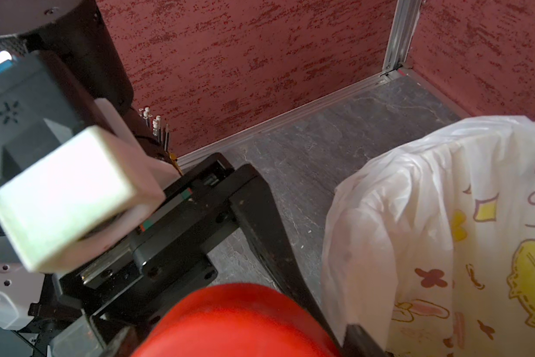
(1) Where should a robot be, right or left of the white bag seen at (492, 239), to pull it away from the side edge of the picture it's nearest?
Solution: Left.
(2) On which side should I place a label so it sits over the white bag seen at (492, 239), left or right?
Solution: Right.
